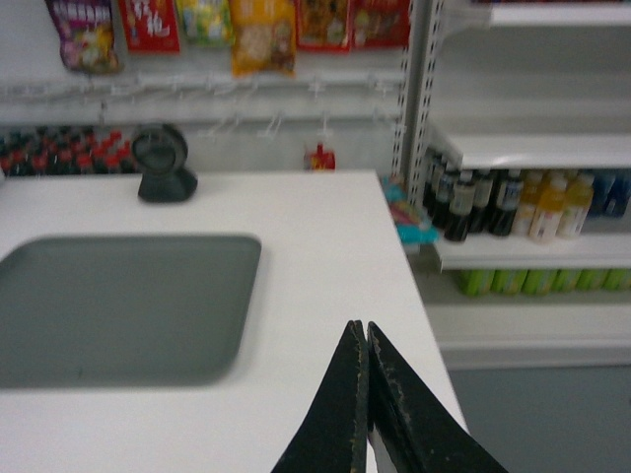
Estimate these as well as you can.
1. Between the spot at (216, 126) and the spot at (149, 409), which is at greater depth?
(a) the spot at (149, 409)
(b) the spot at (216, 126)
b
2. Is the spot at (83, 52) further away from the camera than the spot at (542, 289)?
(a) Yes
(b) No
b
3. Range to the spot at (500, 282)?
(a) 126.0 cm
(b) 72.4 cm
a
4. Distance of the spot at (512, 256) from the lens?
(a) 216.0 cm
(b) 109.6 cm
b
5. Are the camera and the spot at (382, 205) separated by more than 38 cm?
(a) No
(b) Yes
b
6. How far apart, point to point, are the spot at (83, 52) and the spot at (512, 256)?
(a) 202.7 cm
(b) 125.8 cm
b
